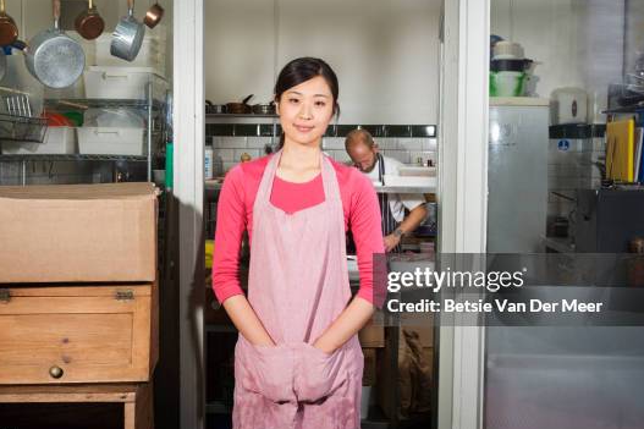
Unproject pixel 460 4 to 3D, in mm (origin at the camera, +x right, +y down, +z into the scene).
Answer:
(430, -655, 2154)

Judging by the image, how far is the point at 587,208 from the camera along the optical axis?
2242mm

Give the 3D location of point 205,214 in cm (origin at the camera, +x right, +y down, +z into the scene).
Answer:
(-38, 0, 224)

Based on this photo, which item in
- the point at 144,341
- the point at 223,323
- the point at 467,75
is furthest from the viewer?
the point at 223,323

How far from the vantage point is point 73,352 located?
72.5 inches

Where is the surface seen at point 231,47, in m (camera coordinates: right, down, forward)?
(-0.65, -1.21, 4.96)

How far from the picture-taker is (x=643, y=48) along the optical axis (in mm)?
2224

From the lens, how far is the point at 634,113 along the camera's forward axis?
2226mm

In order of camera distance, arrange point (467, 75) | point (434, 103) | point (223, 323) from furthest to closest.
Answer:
point (434, 103) → point (223, 323) → point (467, 75)

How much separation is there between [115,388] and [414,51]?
3.73 metres

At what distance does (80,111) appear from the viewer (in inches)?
93.9

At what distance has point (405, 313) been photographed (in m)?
2.81

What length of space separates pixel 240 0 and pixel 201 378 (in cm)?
342

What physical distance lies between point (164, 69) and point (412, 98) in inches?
116

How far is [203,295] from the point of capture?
87.6 inches

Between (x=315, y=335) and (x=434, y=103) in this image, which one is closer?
(x=315, y=335)

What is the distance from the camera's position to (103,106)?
2394mm

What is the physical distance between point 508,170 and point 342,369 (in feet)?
2.75

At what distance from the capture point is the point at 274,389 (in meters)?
1.89

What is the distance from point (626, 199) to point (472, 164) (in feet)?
1.70

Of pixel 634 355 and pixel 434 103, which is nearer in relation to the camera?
pixel 634 355

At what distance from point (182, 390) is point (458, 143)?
118 centimetres

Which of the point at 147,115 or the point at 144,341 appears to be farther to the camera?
the point at 147,115
